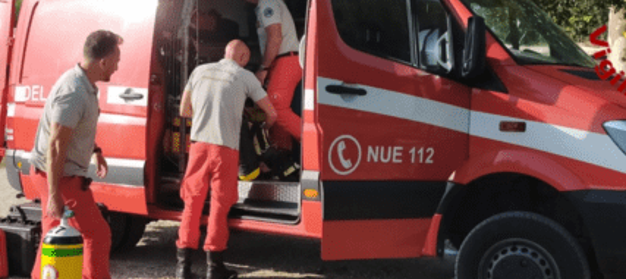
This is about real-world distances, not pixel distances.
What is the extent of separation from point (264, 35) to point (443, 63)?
2110 mm

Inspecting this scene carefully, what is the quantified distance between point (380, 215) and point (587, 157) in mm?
1244

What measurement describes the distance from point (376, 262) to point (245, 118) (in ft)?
5.27

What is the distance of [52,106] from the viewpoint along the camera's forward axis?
444 centimetres

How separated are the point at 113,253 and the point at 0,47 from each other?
214cm

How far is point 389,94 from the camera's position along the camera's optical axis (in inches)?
196

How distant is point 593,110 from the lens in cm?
452

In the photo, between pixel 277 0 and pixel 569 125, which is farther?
pixel 277 0

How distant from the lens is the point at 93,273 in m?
4.74

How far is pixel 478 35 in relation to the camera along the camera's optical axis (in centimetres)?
463

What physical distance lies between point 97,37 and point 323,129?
142 centimetres

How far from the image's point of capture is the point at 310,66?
5138mm

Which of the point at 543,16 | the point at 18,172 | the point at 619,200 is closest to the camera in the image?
the point at 619,200

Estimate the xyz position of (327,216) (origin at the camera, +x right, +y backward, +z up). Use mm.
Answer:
(87, -4974, -462)

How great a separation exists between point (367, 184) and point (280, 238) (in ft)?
10.3

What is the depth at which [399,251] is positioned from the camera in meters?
5.06

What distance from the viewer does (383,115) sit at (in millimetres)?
4991

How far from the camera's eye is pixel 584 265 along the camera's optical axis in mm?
4484

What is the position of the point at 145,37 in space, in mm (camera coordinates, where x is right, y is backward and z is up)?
(-1248, -6103, 761)

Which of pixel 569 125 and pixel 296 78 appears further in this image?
pixel 296 78

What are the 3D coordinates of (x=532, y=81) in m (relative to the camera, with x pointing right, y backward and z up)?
(1.26, -4.76, 0.33)

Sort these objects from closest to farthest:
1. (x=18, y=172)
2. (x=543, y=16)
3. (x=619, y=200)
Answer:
(x=619, y=200) → (x=543, y=16) → (x=18, y=172)

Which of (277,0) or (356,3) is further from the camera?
(277,0)
